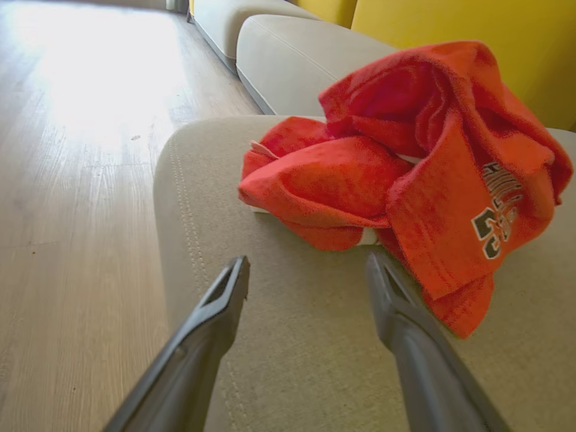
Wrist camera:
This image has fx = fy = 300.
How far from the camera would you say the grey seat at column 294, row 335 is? Looks like 180 mm.
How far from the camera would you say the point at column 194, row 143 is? Looks like 365 mm.
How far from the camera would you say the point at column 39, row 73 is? Looks like 1386 mm.
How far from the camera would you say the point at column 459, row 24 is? Looks like 957 mm.
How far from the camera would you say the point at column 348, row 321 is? Looks like 185 mm.
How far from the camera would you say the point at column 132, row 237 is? Looks like 712 mm.
